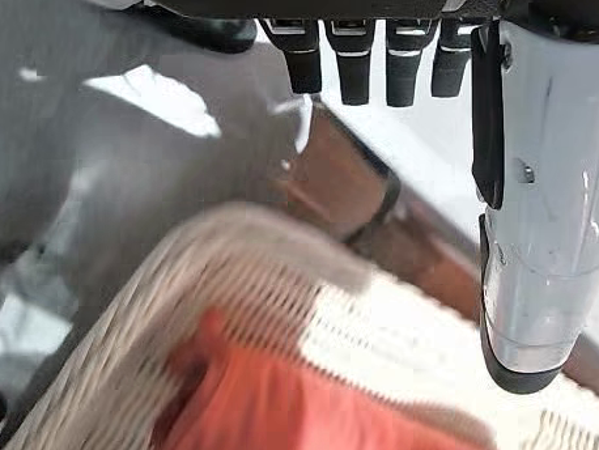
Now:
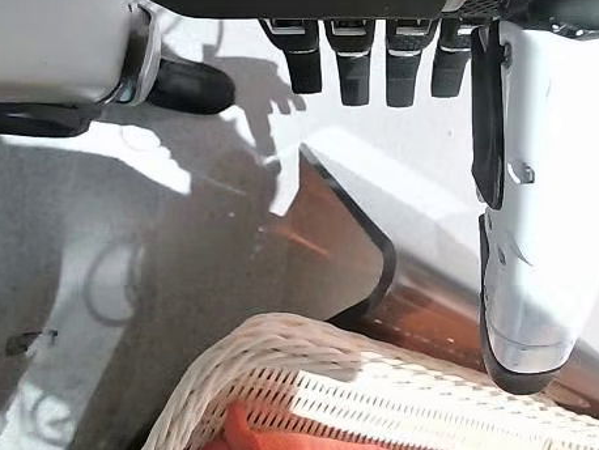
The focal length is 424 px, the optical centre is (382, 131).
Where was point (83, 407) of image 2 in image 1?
[61, 331]
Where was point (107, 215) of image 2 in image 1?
[111, 138]
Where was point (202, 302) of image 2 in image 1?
hidden
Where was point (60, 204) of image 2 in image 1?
[65, 120]
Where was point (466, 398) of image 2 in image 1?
[465, 340]
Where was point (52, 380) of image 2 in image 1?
[35, 296]
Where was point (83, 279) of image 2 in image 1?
[78, 199]
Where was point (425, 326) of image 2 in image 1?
[428, 264]
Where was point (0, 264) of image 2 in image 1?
out of view
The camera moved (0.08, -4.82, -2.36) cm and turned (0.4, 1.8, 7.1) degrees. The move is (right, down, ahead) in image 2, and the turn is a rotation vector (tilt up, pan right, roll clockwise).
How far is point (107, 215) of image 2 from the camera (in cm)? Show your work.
Same point in image 1: (111, 138)
Lens distortion: small
With the camera's turn undone = (111, 138) rotated by (-0.4, -1.8, -7.1) degrees = (95, 176)
Parallax in y = 176 - 215 = -39 px
Pixels from centre = 176 - 131 = 45 px
Depth = (focal length · move down - pixels from centre · move ahead) / parallax = (424 · (-4.82) - 45 · (-2.36)) / (-39) = (-2043.68 - (-106.2)) / (-39) = -1937.48 / (-39) = 49.7 cm
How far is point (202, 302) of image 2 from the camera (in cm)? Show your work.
Same point in image 1: hidden, so can't triangulate
Estimated depth ≈ 54.4 cm
